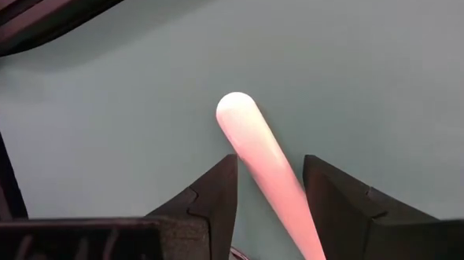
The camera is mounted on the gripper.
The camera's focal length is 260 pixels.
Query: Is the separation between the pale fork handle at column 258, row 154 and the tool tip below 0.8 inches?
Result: yes
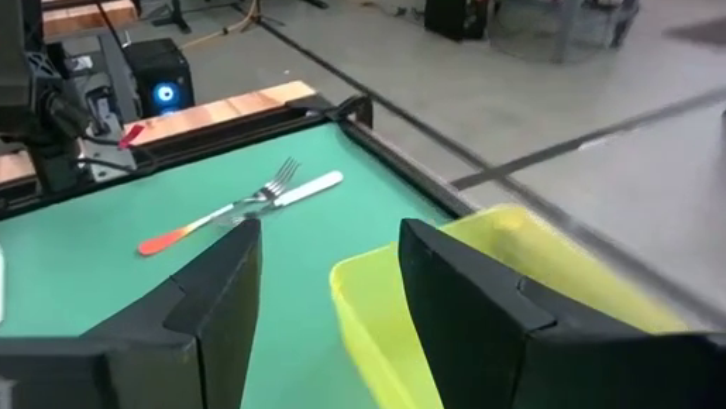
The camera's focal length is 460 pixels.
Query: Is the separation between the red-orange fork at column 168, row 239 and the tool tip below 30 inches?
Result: yes
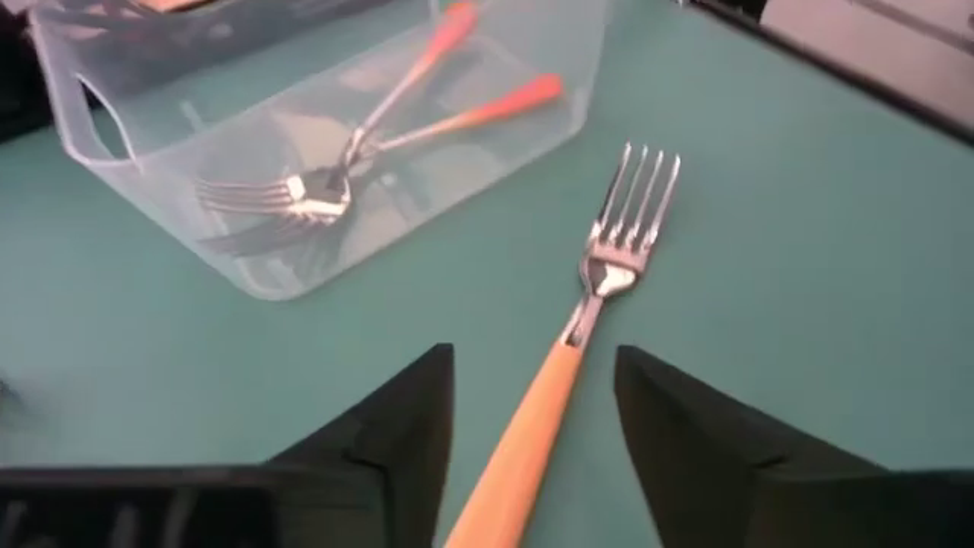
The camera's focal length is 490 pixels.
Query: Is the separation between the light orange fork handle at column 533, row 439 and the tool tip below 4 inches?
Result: yes
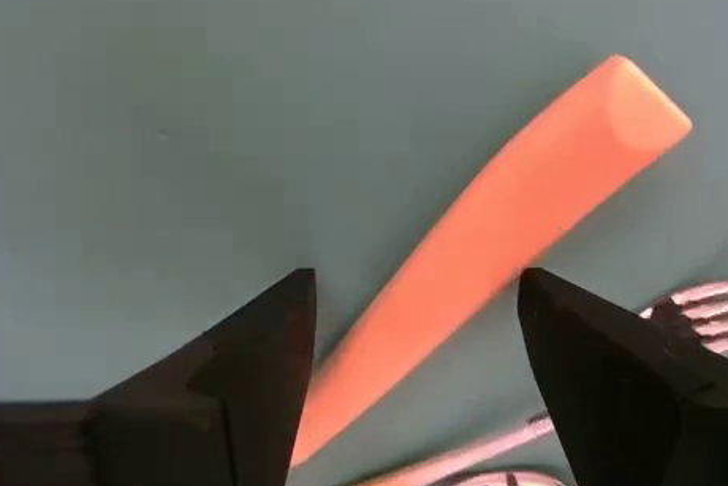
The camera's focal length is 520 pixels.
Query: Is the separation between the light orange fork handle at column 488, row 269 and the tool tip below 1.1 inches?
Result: yes
